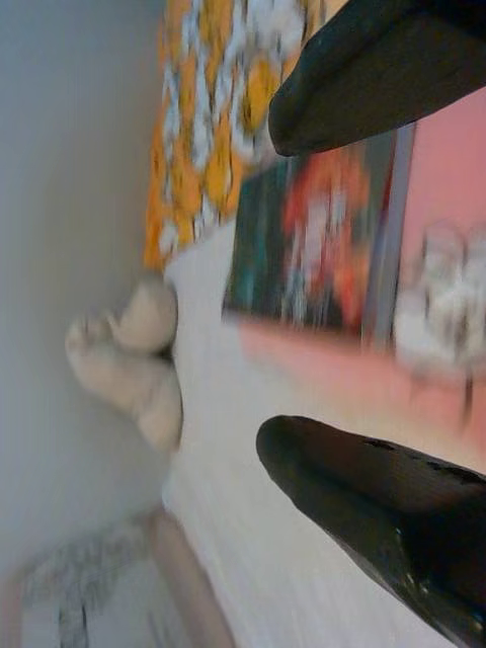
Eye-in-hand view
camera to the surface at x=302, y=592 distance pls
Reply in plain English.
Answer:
Approximately 53.6 cm.
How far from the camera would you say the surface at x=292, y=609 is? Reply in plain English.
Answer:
Roughly 56.1 cm from the viewpoint.
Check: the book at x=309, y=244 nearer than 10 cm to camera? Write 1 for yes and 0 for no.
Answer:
0
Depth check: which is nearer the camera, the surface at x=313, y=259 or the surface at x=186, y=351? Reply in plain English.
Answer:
The surface at x=313, y=259.
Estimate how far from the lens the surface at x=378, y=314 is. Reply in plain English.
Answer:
Depth: 22.6 cm.
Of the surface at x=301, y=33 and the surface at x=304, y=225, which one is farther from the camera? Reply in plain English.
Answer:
Looks like the surface at x=301, y=33.
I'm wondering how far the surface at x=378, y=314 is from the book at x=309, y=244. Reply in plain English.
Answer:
Looks like 8.0 cm.
